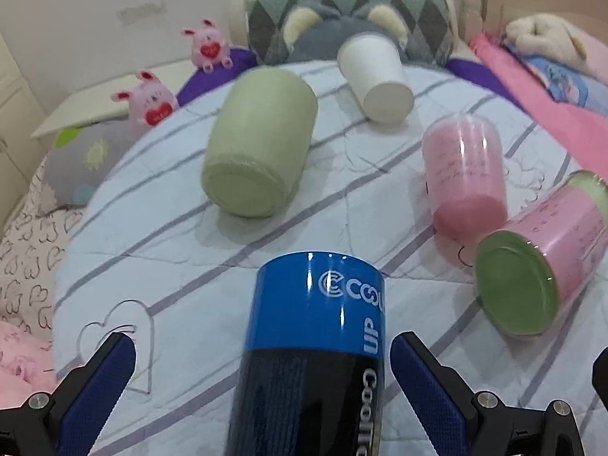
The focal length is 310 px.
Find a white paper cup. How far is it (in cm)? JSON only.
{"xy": [368, 60], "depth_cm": 24.8}
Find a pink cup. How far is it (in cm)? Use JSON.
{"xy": [463, 155], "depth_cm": 16.1}
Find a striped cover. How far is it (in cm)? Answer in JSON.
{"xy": [155, 261], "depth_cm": 21.6}
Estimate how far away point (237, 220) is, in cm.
22.5
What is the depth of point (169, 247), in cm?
22.1
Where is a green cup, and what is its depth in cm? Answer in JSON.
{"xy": [257, 148], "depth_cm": 18.6}
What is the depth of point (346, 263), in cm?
12.4
